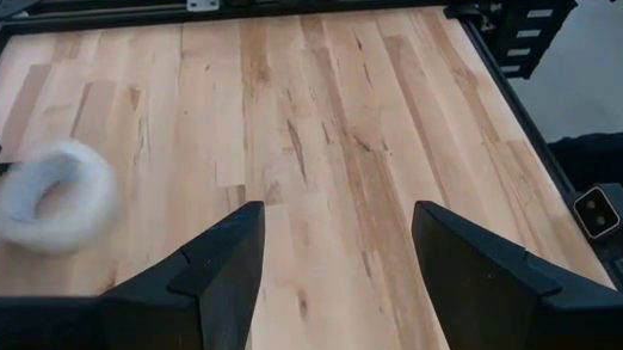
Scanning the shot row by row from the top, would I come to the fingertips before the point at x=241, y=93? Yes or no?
No.

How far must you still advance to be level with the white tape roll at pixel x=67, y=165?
Around 12.4 inches to go.

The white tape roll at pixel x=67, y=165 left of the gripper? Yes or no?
yes

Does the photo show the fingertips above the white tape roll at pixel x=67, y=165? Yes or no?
No.

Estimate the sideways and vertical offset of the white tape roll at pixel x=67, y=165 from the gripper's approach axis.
It's 11.5 inches left and 4.4 inches down in the gripper's frame.

